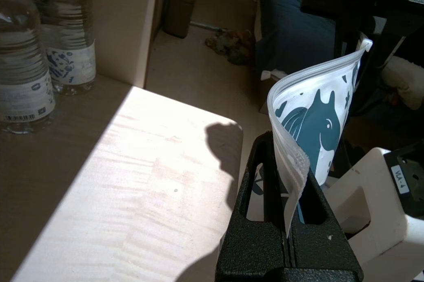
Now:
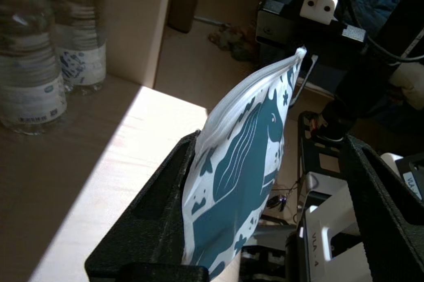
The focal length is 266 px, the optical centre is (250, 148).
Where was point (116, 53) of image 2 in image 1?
[105, 53]
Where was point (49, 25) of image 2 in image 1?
[34, 23]
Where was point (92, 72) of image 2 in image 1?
[81, 72]
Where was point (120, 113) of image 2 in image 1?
[110, 113]
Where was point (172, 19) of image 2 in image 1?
[167, 24]
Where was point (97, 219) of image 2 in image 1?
[85, 215]
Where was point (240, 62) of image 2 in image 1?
[237, 66]
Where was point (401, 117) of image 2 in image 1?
[397, 118]
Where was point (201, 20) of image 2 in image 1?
[197, 26]
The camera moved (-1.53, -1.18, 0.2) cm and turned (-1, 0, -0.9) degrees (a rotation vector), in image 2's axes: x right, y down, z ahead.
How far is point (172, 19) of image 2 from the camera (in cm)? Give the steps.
Match in image 1: (167, 24)
Lens distortion: small
Without the rotation = (167, 24) rotated by (1, 0, 0.9) degrees = (168, 17)
Parallax in x = 168 - 172 = -4 px, too small to triangulate
Depth: about 192.2 cm
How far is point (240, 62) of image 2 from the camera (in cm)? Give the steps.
Match in image 1: (237, 66)
Lens distortion: small
Without the rotation = (237, 66) rotated by (1, 0, 0.9) degrees = (238, 61)
Parallax in x = 238 - 240 = -2 px, too small to triangulate
Depth: about 207.5 cm
